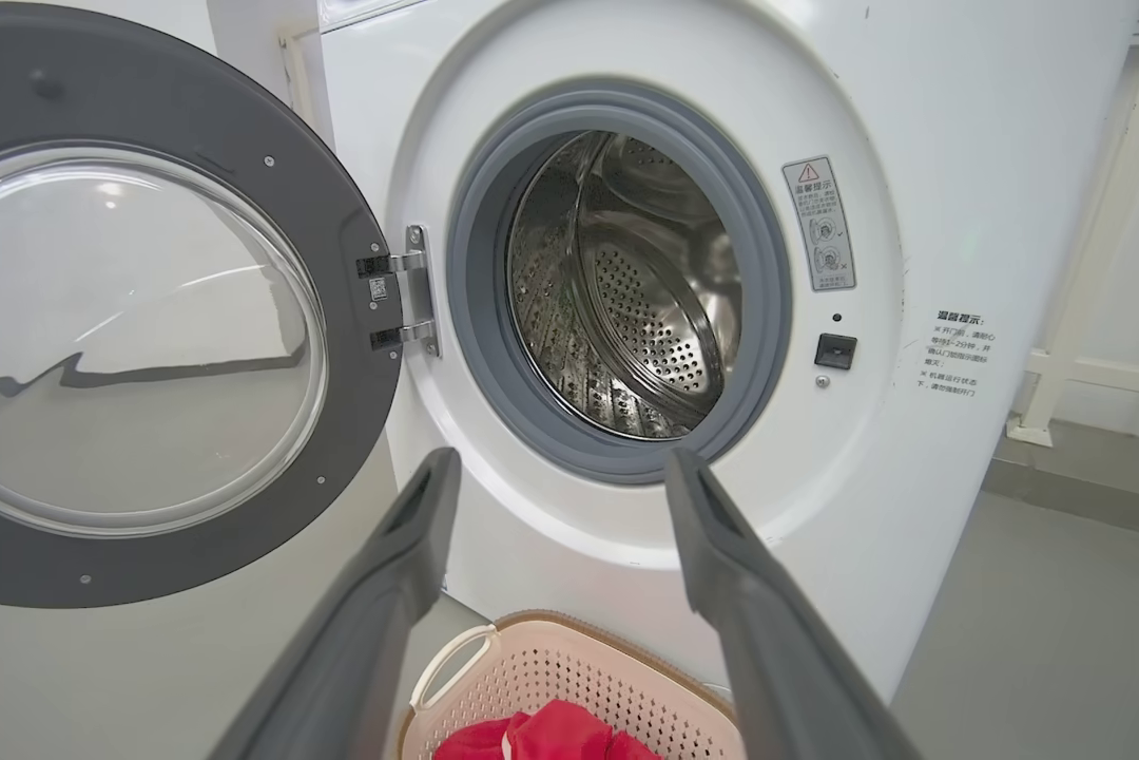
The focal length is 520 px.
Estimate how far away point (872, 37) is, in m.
0.254
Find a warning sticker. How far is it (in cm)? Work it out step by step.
Position in the image: (811, 181)
Edge pixels: (805, 160), (838, 288)
Apparent span = sqrt((838 - 805)^2 + (288 - 160)^2) = 132 px
Physical span: about 8.0 cm
Distance = focal length * physical span / apparent span = 520 * 8.0 / 132 = 31.5 cm
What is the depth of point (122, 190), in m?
0.355
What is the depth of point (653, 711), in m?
0.475
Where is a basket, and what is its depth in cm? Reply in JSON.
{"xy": [543, 661], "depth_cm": 53.6}
